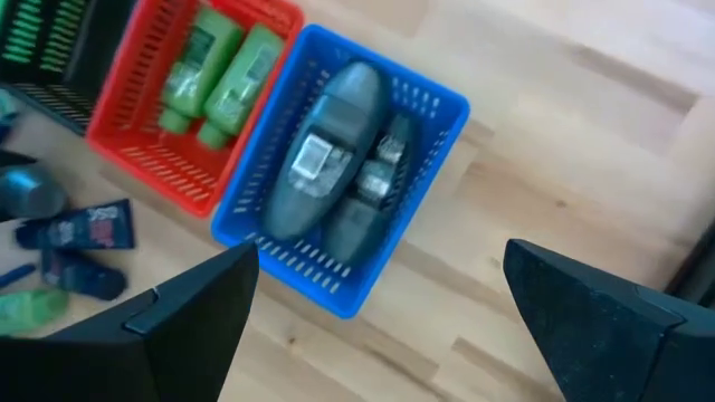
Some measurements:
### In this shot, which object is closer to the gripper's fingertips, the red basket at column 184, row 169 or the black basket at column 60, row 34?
The red basket.

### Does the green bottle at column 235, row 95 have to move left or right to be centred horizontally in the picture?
Right.

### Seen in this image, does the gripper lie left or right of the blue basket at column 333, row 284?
Right.

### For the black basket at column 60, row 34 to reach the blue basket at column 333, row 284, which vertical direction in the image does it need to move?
Down.

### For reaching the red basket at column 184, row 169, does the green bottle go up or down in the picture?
Down.

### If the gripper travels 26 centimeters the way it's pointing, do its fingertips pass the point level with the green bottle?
Yes.

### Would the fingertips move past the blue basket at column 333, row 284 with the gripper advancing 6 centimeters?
No.

